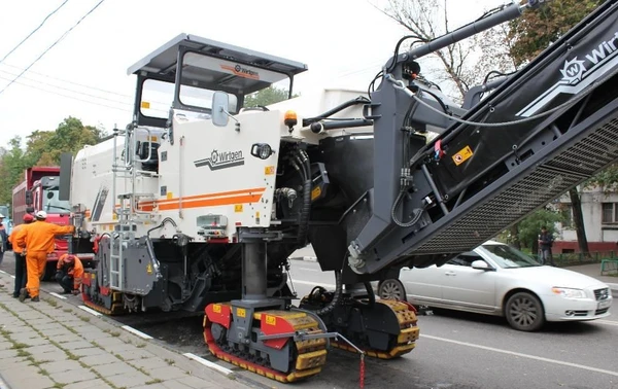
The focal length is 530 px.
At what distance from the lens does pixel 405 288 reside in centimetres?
1028

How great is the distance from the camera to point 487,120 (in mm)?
4074

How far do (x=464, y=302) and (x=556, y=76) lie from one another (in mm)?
6297

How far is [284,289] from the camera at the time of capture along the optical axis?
304 inches

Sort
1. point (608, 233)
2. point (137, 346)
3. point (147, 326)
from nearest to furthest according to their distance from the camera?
point (137, 346) → point (147, 326) → point (608, 233)

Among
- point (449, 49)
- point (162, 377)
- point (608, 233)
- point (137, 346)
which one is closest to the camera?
point (162, 377)

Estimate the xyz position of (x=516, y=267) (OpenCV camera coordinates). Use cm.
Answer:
(365, 128, 931)

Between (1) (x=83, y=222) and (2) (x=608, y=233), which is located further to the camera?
(2) (x=608, y=233)

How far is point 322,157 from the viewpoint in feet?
18.5

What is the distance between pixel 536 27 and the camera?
55.4ft

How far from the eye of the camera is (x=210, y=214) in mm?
6090

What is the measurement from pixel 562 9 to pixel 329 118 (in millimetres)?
13880

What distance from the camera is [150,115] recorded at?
8133 mm

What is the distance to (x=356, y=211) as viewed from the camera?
5.21m

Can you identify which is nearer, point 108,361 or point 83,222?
point 108,361

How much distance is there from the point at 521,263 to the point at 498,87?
6.31 m

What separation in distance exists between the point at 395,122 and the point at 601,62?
1.55 meters

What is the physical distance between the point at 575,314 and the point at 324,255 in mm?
4665

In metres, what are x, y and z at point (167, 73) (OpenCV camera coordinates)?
(-2.13, -1.82, 7.99)

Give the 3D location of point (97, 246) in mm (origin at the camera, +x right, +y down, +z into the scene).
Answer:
(-3469, 852, 8688)

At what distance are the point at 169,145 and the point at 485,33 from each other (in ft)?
49.2

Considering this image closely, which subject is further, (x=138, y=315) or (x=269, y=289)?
(x=138, y=315)

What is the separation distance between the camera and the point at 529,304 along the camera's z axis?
8539 mm
